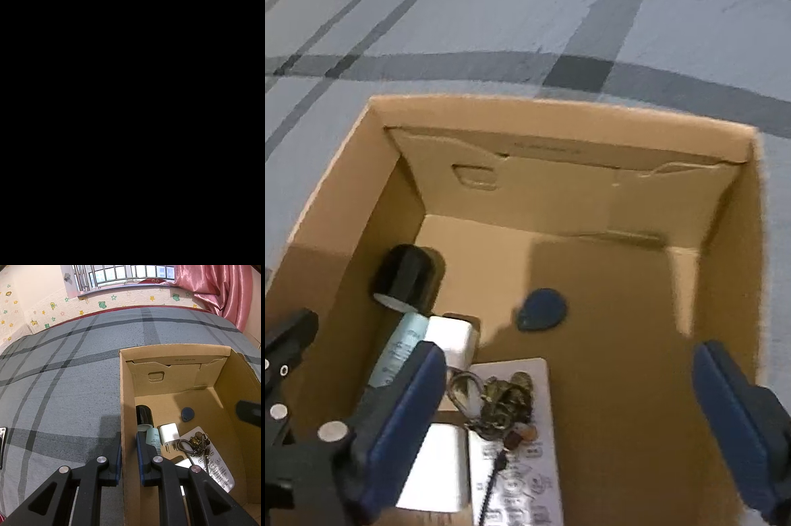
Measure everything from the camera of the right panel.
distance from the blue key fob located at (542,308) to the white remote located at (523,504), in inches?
The real-world distance between the blue key fob located at (542,308) and the white remote located at (523,504) is approximately 4.8 inches.
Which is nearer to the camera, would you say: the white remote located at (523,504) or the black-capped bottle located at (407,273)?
Between the white remote located at (523,504) and the black-capped bottle located at (407,273), the one closer to the camera is the white remote.
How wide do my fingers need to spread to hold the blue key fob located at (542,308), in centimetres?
The width across the blue key fob located at (542,308) works out to 3.2 centimetres.
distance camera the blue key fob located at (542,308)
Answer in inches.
The range from the camera to the blue key fob located at (542,308) is 10.2 inches.
